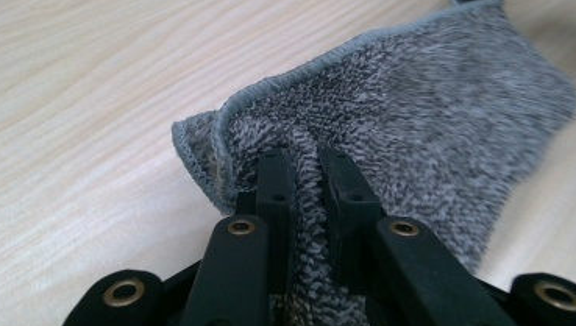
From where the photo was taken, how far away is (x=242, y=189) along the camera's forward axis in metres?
0.117

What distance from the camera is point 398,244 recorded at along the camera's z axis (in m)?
0.068

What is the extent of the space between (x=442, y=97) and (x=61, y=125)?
0.202m

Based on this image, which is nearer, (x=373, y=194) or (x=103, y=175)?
(x=373, y=194)

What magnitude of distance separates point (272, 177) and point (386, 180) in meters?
0.075

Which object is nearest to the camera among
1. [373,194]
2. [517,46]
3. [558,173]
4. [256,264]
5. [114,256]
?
[256,264]

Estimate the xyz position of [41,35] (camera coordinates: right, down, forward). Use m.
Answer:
(-0.149, -0.077, 0.196)

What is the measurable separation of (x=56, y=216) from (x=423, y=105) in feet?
0.611

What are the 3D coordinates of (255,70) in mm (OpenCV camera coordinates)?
(-20, -55, 201)

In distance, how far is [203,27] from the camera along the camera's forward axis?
214 mm

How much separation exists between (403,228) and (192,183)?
11.2 cm

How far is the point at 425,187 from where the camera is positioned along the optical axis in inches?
6.21

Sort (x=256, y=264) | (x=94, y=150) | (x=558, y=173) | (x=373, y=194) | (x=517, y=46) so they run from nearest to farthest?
1. (x=256, y=264)
2. (x=373, y=194)
3. (x=94, y=150)
4. (x=558, y=173)
5. (x=517, y=46)

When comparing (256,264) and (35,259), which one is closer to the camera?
(256,264)

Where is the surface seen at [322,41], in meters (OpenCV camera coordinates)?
(0.022, -0.079, 0.220)

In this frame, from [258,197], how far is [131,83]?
0.465 ft

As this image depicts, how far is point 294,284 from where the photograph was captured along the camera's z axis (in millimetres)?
90

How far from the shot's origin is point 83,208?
14.9 centimetres

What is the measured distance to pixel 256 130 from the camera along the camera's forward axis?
13.4cm

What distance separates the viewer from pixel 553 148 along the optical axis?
0.198 meters

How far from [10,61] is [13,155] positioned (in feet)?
0.214

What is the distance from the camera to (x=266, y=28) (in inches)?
8.68

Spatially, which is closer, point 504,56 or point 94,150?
point 94,150
